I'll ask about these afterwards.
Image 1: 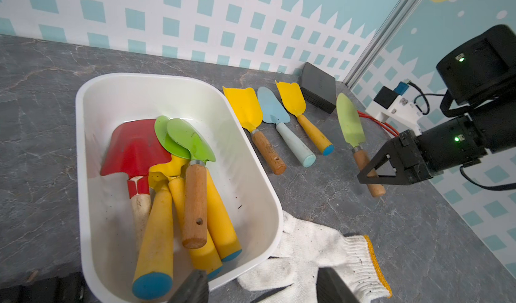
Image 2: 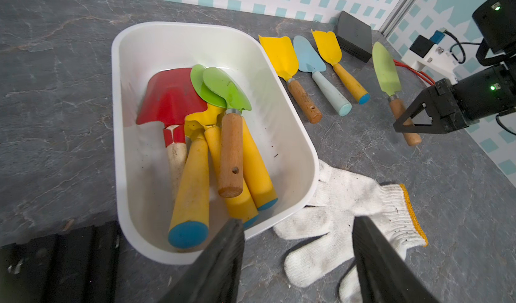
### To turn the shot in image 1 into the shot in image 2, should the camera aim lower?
yes

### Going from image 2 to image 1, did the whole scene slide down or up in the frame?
down

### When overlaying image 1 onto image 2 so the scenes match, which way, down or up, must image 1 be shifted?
up

